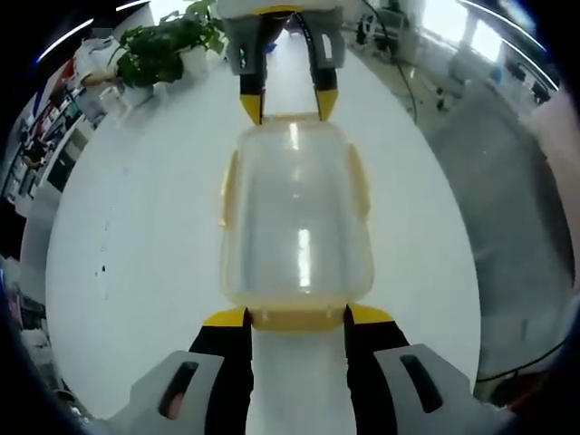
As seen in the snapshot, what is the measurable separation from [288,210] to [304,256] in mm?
50

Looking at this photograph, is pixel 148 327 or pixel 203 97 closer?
pixel 148 327

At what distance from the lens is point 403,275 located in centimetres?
18.6

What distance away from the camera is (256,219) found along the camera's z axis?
200mm

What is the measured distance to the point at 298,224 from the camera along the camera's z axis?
19.6cm

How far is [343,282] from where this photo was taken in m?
0.176

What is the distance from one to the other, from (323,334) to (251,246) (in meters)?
0.117

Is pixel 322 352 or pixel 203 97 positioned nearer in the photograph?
pixel 322 352

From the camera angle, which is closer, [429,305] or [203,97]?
[429,305]

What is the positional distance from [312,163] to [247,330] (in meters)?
0.186

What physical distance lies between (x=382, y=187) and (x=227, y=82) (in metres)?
0.442

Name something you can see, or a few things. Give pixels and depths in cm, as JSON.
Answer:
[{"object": "white round table", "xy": [136, 272], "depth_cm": 19.5}, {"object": "end latch", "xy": [297, 319], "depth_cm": 10.7}]

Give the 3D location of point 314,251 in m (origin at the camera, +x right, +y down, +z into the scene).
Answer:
(0.019, 0.033, 0.187)

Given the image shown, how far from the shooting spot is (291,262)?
0.183 meters

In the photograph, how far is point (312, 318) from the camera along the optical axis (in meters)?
0.107

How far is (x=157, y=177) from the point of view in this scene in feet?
0.853

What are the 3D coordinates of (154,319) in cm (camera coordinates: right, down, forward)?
(-18.0, 13.0, 16.9)

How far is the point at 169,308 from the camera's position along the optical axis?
0.177m
